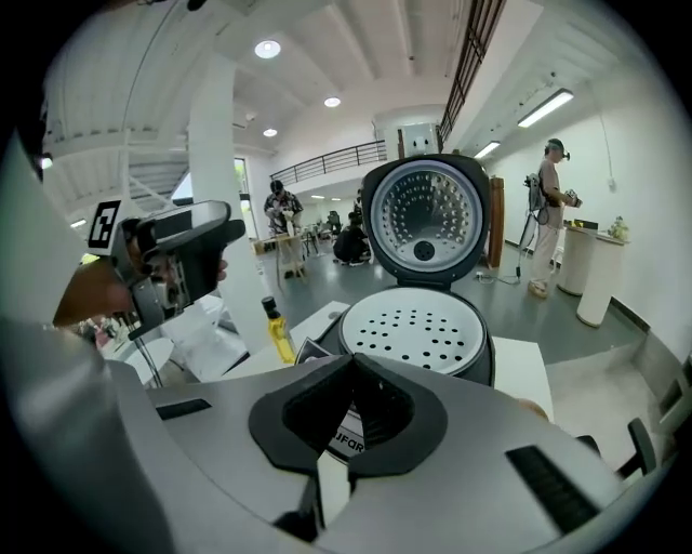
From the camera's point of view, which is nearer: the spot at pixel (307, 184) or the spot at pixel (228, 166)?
spot at pixel (228, 166)
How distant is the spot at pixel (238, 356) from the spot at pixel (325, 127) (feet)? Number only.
26.2
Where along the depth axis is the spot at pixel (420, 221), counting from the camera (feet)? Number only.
1.1
